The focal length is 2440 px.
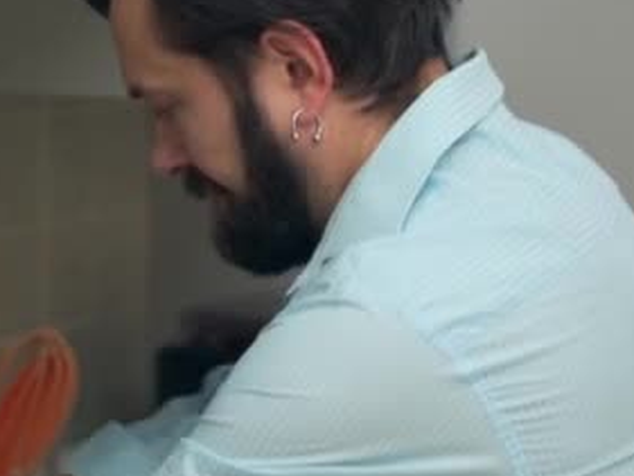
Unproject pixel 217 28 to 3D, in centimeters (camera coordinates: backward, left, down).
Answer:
(-135, 5, -12)

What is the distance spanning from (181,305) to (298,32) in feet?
3.08

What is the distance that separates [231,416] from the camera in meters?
1.25

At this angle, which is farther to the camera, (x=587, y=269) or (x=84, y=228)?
(x=84, y=228)

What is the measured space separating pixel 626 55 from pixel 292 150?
0.70 meters

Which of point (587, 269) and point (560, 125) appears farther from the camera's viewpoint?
point (560, 125)

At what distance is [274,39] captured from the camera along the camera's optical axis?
4.43 ft

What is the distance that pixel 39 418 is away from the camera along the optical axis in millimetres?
1912

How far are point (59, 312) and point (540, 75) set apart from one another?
49 cm

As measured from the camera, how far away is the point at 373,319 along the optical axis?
1.24 meters

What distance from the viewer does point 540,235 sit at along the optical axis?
131cm

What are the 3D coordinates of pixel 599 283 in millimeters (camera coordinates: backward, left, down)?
(-1321, -152, 24)

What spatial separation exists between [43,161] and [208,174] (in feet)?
2.48

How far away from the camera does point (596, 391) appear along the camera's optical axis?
4.27 ft

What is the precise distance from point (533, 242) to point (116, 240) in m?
0.98

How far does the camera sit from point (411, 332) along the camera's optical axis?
1239 mm

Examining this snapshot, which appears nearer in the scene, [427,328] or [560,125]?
[427,328]

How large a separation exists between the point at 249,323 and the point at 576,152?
0.79 m

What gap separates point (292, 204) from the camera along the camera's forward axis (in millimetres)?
1388

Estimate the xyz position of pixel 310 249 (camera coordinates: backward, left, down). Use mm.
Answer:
(-1433, 4, 7)

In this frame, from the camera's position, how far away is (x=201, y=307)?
2.24 m
